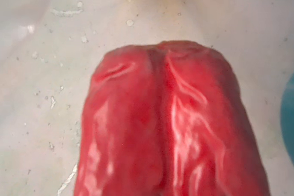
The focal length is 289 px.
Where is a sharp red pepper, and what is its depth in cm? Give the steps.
Location: (169, 165)
Endpoints: (79, 171), (264, 171)
Size in pixels = 264 - 79 = 185 px
Physical size ≈ 4.7 cm
Depth = focal length × physical size / size in pixels = 289 × 4.7 / 185 = 7.3 cm
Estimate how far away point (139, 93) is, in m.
0.079
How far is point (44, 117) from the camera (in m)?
0.273
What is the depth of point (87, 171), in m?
0.074
